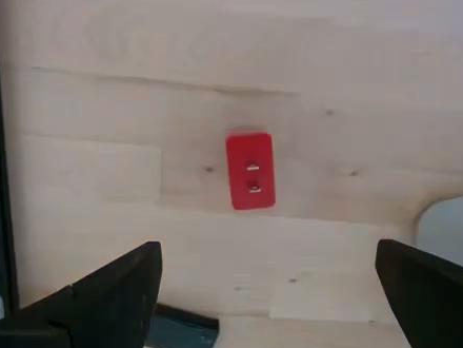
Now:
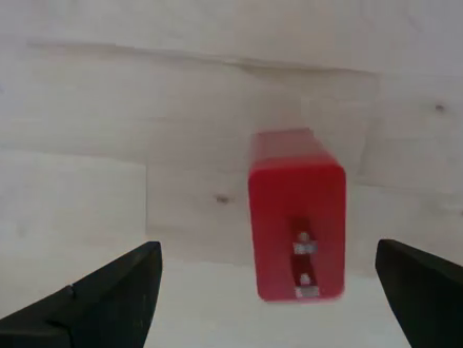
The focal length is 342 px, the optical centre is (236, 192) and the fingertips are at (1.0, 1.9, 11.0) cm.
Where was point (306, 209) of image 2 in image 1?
[254, 157]
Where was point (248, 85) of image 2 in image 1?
[221, 101]
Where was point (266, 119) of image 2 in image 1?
[232, 120]
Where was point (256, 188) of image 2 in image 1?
[229, 143]
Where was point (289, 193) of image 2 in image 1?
[245, 146]
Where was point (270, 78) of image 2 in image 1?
[233, 97]
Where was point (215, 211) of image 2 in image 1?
[203, 177]
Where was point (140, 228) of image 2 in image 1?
[154, 191]
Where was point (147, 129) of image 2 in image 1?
[160, 127]
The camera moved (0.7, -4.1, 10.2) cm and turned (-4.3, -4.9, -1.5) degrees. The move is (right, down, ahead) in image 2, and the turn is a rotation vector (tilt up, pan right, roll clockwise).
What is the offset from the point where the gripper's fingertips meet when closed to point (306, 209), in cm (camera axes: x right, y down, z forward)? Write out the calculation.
Match in image 1: (254, 157)
Lens distortion: small
Corrected for the turn = (254, 157) rotated by (4.3, 4.9, 1.5) degrees = (285, 131)
Parallax in y = 131 - 209 = -78 px
Pixels from centre = 131 - 192 = -61 px
Depth = (focal length × move down - pixels from centre × move ahead) / parallax = (342 × (-4.1) - (-61) × 10.2) / (-78) = (-1402.2 - (-622.2)) / (-78) = -780 / (-78) = 10.0 cm
Right of the camera = (x - centre x) × depth / focal length = (306 - 236) × 10.0 / 342 = 2.0 cm
Down from the camera = (y - centre y) × depth / focal length = (209 - 192) × 10.0 / 342 = 0.5 cm
From the fingertips = (right, down, depth) - fingertips = (2.0, 0.5, 10.0) - (1.0, 1.9, 11.0) = (1.0, -1.4, -1.0) cm
Is that point where the fingertips would close? maybe
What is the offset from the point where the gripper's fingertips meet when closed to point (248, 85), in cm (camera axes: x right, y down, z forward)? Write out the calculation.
Match in image 1: (221, 101)
Lens distortion: small, but there's too little parallax to triangulate reliably
Depth by eye ≈ 14.2 cm
Right of the camera = (x - centre x) × depth / focal length = (248 - 236) × 14.2 / 342 = 0.5 cm
Down from the camera = (y - centre y) × depth / focal length = (85 - 192) × 14.2 / 342 = -4.4 cm
From the fingertips = (right, down, depth) - fingertips = (0.5, -4.4, 14.2) - (1.0, 1.9, 11.0) = (-0.5, -6.3, 3.2) cm
Is that point where the fingertips would close? no
